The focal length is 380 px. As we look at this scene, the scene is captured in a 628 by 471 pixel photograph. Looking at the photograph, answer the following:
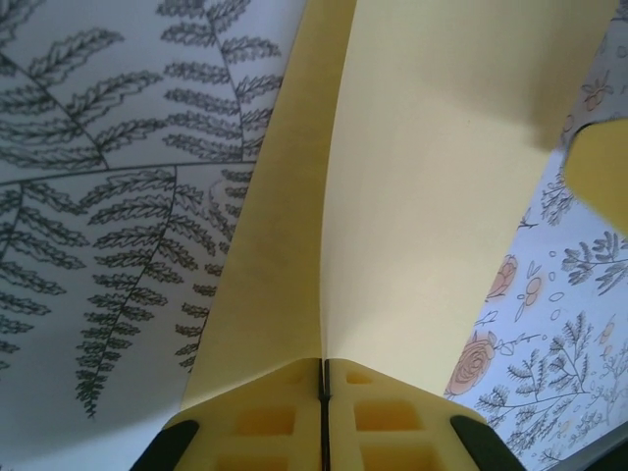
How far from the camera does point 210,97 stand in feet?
0.235

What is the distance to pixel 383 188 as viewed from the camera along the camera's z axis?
9.8cm

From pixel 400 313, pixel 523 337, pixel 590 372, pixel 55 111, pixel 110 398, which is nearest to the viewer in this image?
pixel 55 111

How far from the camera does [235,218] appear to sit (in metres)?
0.082

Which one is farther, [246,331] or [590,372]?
[590,372]

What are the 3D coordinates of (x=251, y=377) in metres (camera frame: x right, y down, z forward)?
(-0.017, 0.037, 0.099)

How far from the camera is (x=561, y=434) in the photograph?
0.236 m

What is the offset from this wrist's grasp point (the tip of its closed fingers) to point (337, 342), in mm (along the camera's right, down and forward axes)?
(4, -4, 16)

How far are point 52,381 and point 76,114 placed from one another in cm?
5.2

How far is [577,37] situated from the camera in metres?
0.115

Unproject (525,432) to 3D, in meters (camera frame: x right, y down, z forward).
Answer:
(0.113, 0.107, 0.206)

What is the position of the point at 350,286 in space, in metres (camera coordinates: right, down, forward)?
(0.009, 0.014, 0.105)

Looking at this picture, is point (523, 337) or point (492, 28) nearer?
point (492, 28)

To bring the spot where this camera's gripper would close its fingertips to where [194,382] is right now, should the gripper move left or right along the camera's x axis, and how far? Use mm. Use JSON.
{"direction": "left", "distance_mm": 31}

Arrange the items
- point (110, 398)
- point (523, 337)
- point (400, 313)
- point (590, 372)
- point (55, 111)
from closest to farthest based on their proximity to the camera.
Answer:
point (55, 111) → point (110, 398) → point (400, 313) → point (523, 337) → point (590, 372)

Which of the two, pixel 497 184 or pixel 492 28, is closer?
pixel 492 28

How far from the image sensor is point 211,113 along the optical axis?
0.073 m

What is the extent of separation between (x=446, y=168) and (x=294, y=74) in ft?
0.170

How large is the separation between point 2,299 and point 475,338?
0.472ft

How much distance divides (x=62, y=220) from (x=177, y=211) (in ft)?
0.064

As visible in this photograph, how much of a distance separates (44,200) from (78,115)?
0.016 meters

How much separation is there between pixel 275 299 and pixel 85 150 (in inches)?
2.03

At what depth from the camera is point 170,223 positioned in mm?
76

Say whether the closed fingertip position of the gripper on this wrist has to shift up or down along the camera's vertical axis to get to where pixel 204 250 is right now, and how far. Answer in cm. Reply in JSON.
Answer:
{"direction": "up", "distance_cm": 3.1}

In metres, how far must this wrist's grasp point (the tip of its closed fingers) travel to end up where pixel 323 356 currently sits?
0.015

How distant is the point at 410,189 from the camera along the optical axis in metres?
0.103

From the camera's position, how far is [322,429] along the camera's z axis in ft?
0.205
